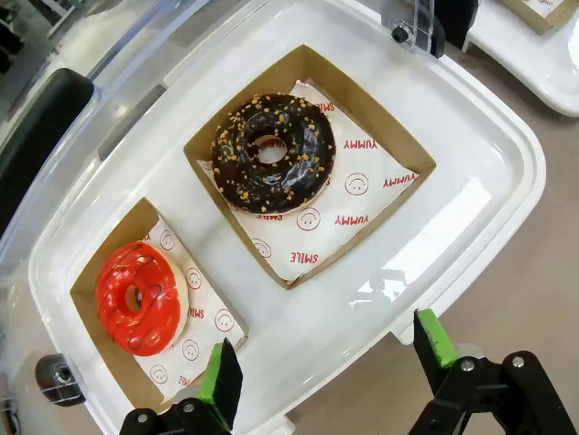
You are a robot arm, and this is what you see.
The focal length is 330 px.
how far away is the white plastic tray at (473, 172) from the camera in this shot
In millimetres, please.
Answer:
220
Please report the distance between the lens and the chocolate nut-topped donut at (273, 153). In millimetres, please.
Answer:
242
What's nearer the camera in this picture, the red-glazed donut at (137, 296) or the surface at (226, 415)?
Answer:
surface at (226, 415)
Which of these two is further from the camera: the surface at (118, 410), the surface at (553, 317)?
Answer:
surface at (118, 410)
Work out how far the surface at (433, 216) is from the camera's viewpoint. In millimetres, please.
Answer:
224
